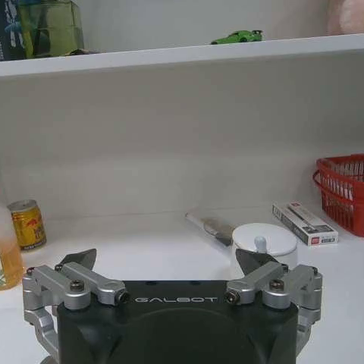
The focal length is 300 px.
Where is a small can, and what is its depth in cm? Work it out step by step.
Pixel: (27, 224)
Edge pixels: (21, 201), (35, 247)
Size in the image = √((35 - 21)² + (247 - 201)²) = 48 px
True size ≈ 9.6 cm
Distance from the camera = focal length × true size / size in the image = 300 × 9.6 / 48 = 60.0 cm
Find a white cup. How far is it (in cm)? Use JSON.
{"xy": [262, 243], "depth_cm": 36.1}
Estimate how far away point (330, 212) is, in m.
0.637
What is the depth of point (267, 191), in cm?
71.2
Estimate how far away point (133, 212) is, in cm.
73.4
